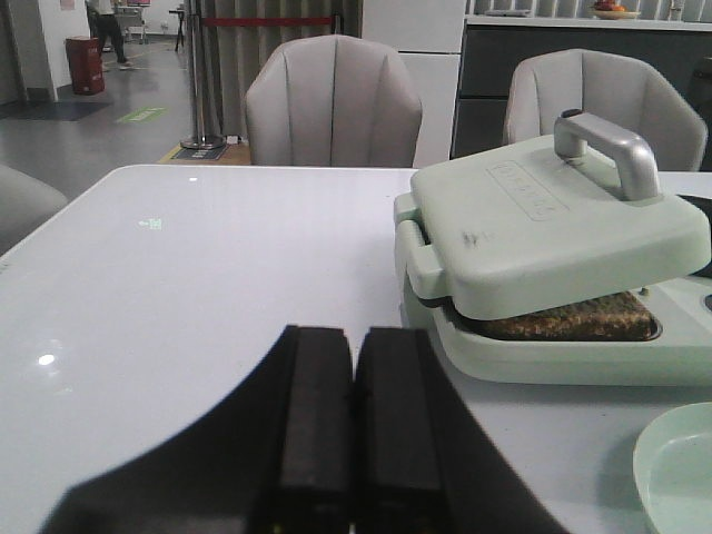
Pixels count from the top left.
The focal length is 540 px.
distance the surface at (178, 260) to the surface at (118, 353)	0.17 metres
nearer the camera, the surface at (343, 515) or the surface at (178, 260)	The surface at (343, 515)
the surface at (223, 274) camera distance	0.55 metres
direct distance the surface at (622, 508)–the surface at (516, 162)	0.29 metres
the surface at (516, 162) camera depth	0.49 metres
